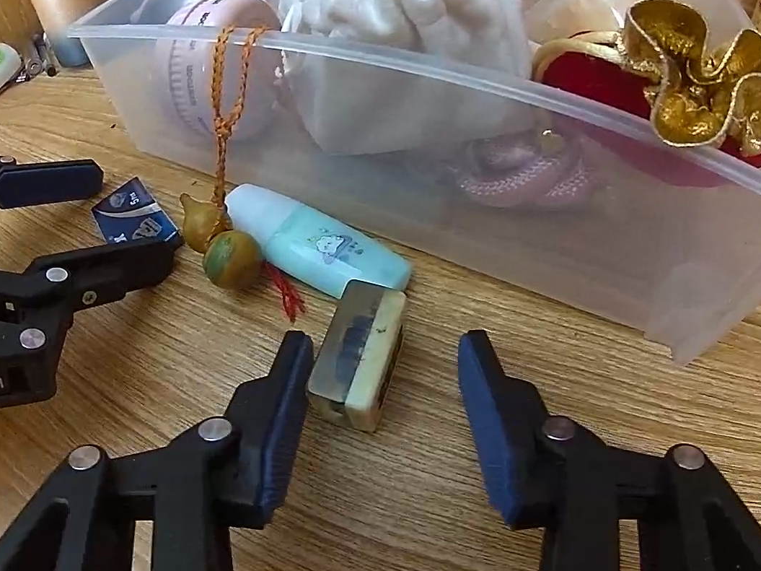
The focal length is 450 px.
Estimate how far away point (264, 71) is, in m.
0.11
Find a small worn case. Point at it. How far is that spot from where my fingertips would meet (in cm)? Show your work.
Where the fingertips would meet: pixel (385, 359), depth ≈ 12.9 cm
Small worn case: pixel (350, 376), depth ≈ 10.0 cm
Ahead = object depth − fingertip depth = 10.0 − 12.9 = -2.9 cm
Right of the fingertips ≈ -0.8 cm
Down from the fingertips ≈ -0.4 cm
Straight-line distance = √(ahead² + right² + down²) = √((-2.9)² + (-0.8)² + (-0.4)²) = 3.0 cm
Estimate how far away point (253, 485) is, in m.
0.06
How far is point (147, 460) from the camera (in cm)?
6.4
